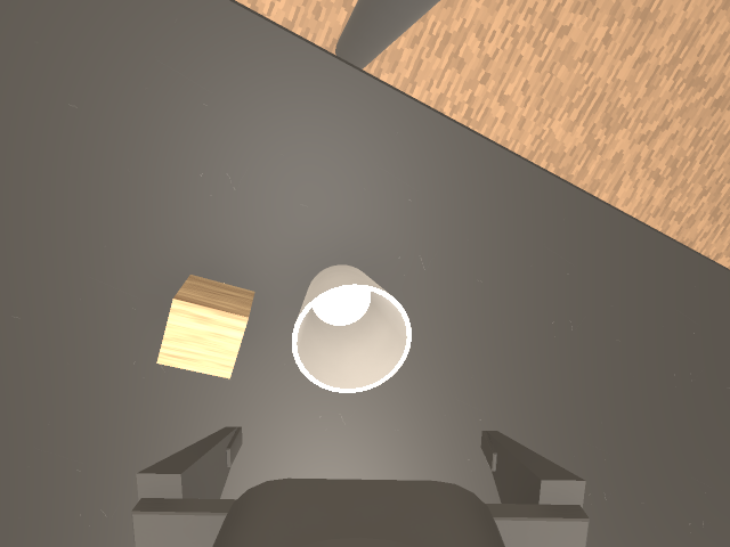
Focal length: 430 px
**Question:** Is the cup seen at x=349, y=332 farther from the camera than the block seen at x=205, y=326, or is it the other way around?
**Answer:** The cup

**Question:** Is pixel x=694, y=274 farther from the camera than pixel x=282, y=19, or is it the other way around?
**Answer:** Pixel x=282, y=19

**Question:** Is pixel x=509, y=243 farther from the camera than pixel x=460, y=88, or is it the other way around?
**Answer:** Pixel x=460, y=88

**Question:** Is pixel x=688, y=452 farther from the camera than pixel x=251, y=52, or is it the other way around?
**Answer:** Pixel x=688, y=452

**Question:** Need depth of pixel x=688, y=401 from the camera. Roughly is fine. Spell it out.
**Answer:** Seventeen inches

